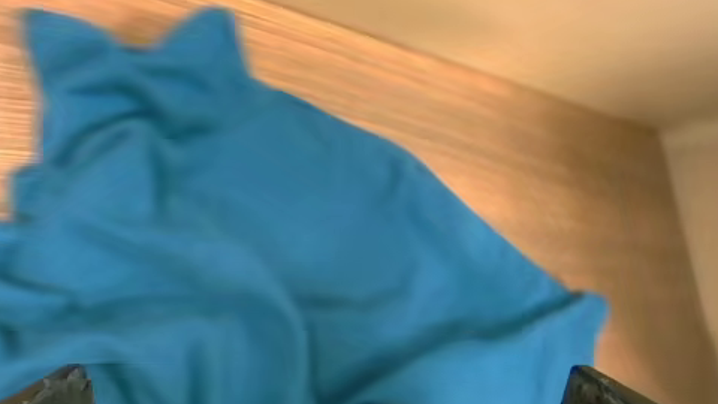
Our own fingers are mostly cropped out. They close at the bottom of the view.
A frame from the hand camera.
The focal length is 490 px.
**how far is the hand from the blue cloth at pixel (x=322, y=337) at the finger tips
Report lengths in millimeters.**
298

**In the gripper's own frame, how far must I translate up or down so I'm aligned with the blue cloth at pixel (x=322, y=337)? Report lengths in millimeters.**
down: 183

